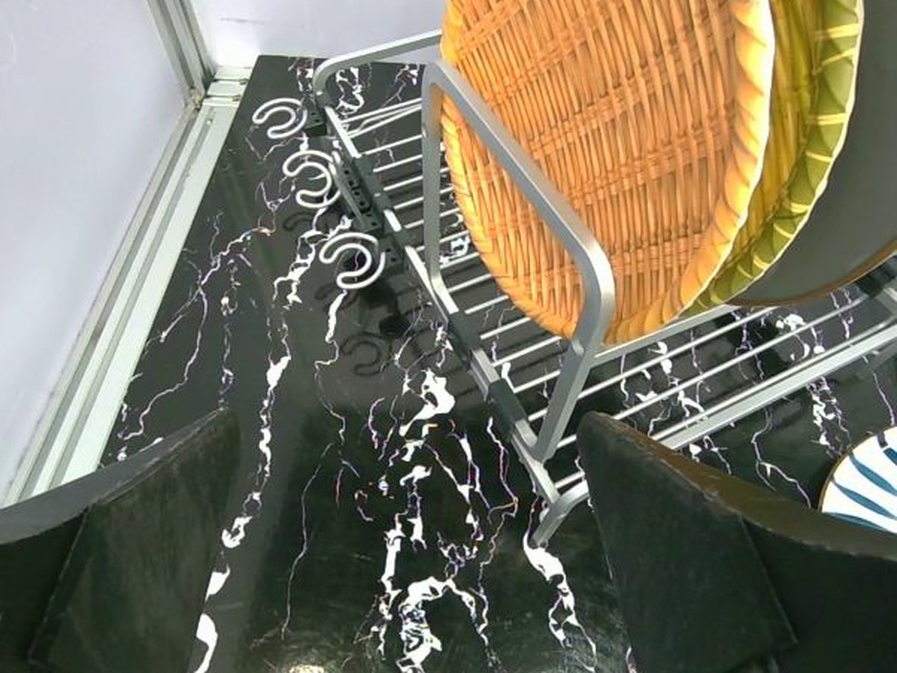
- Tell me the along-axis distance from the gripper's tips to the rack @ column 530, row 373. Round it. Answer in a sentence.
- The approach depth from the fingertips to the rack @ column 530, row 373 is about 8 in.
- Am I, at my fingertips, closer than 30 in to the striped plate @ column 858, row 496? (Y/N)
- Y.
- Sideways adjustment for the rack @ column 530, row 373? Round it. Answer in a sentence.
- I need to move sideways to line up with the rack @ column 530, row 373, and the move is 3 in to the right.
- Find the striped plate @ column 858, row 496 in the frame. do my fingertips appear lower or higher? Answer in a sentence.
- In the frame, the fingertips appear higher than the striped plate @ column 858, row 496.
